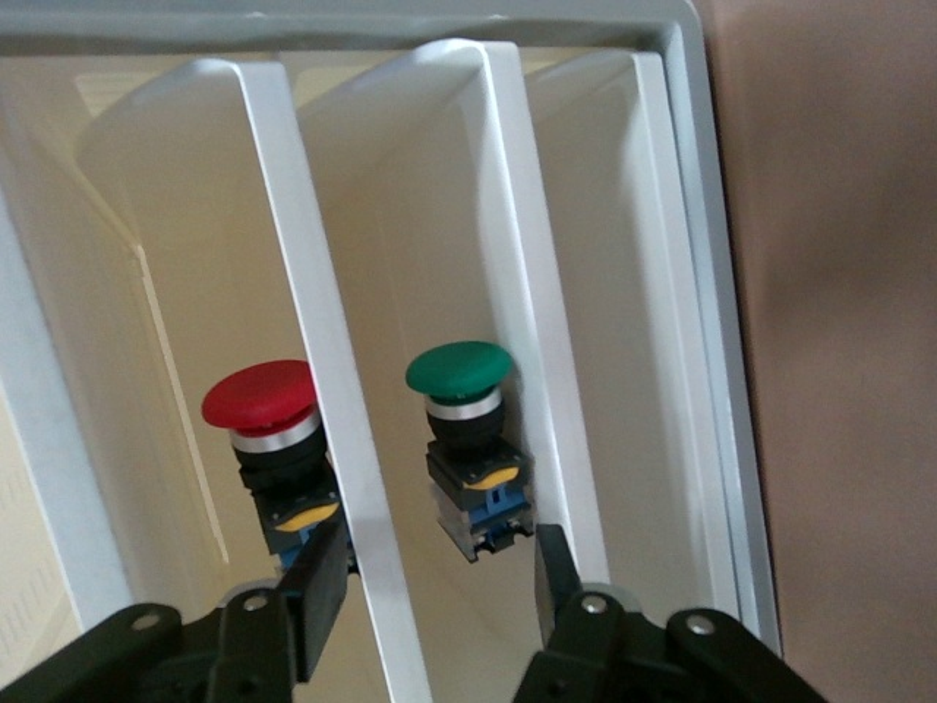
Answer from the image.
Would a coin placed midway between the red-capped button near (268, 396) and the green button near (457, 372) be on the left of the green button near (457, 372) in the photo? -> yes
If I'm looking into the lens and want the green button near (457, 372) moved next to the red-capped button near (268, 396), do I move it to my right or left? -> right
